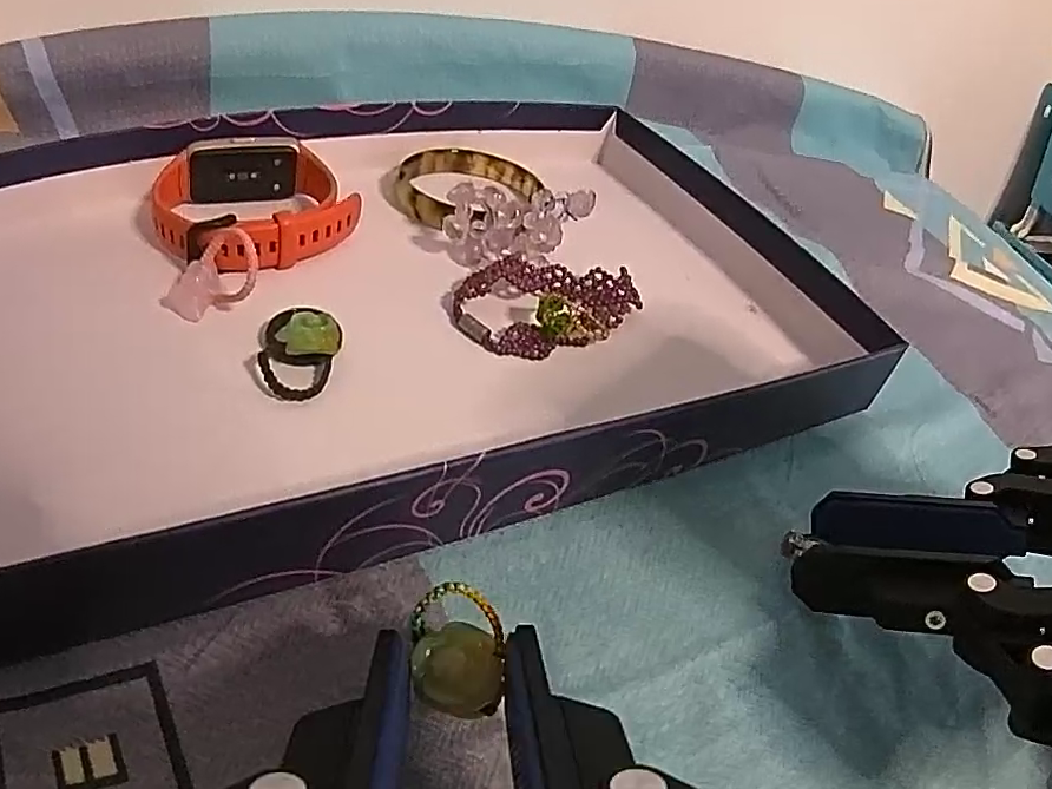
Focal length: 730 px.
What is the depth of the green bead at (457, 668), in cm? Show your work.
Actual size ≈ 1.7 cm
Edge pixels: (457, 620), (457, 716)
Size in pixels = 716 - 620 = 96 px
Depth = focal length * actual size / size in pixels = 730 * 1.7 / 96 = 12.9 cm
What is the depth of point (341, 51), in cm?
32.3
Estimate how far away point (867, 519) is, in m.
0.167
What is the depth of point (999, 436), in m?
0.245
